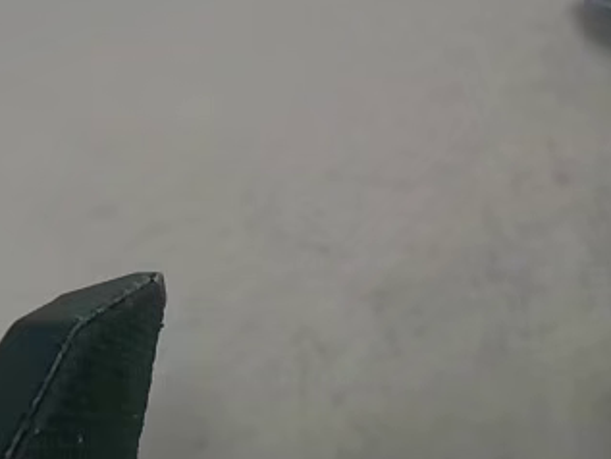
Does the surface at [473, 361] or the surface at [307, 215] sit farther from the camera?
The surface at [307, 215]
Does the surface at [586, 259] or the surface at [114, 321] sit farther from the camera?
The surface at [586, 259]
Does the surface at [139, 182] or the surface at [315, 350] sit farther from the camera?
The surface at [139, 182]
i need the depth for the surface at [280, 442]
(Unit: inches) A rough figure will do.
5 inches
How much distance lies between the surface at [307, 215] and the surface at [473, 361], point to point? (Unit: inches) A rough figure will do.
2 inches
